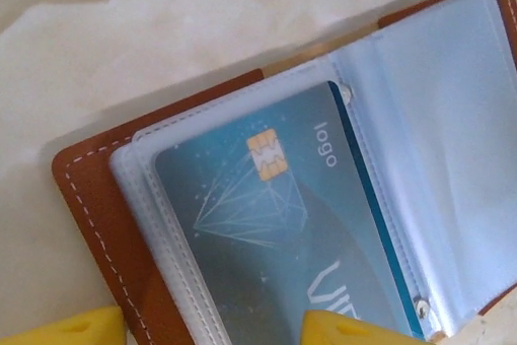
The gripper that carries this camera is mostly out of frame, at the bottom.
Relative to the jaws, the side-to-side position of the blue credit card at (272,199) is 14 millimetres to the right.
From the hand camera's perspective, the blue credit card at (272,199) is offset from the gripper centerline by 25 millimetres up.
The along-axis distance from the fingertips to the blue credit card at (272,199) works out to 18 millimetres.
